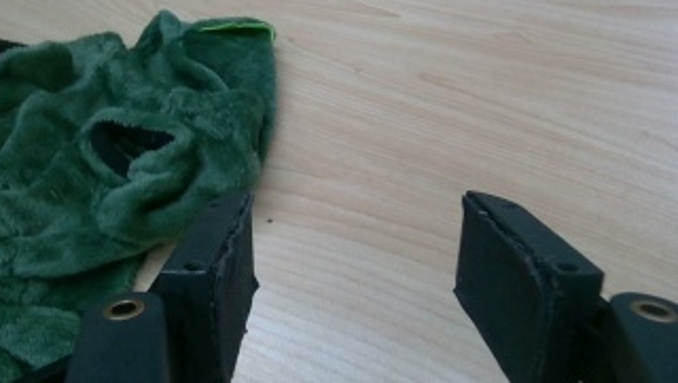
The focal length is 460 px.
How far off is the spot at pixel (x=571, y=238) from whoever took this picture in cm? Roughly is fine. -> 20
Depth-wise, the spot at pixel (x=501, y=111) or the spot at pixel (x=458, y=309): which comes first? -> spot at pixel (x=458, y=309)
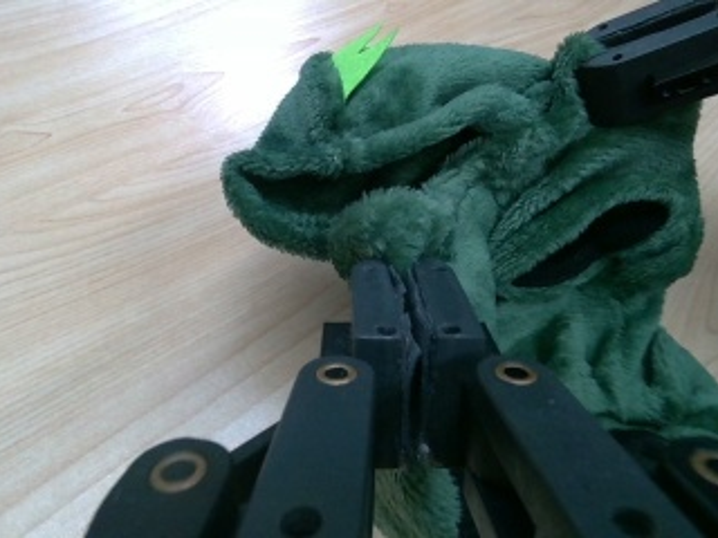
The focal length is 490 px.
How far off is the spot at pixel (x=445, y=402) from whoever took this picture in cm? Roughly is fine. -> 7
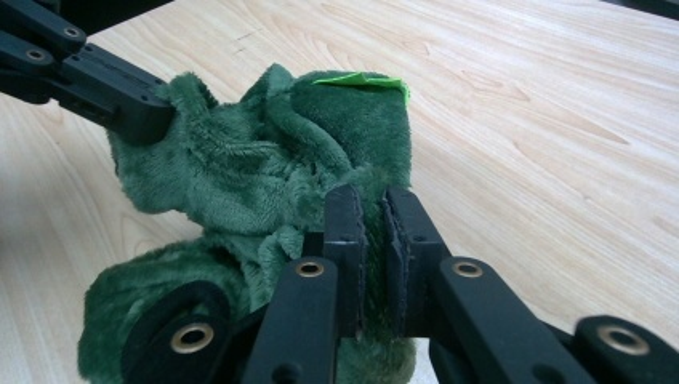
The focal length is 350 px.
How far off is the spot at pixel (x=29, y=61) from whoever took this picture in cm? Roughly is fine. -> 12
